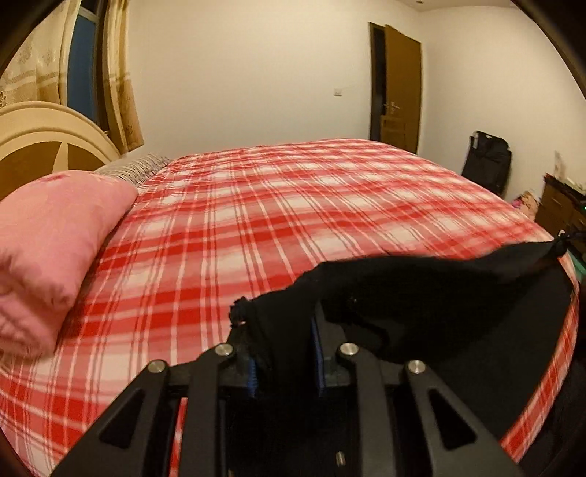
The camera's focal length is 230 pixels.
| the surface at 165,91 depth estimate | 54.2 in |
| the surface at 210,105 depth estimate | 63.4 in |
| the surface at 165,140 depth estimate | 63.9 in |
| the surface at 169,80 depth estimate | 52.6 in |
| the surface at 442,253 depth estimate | 14.0 in |
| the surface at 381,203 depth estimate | 20.7 in |
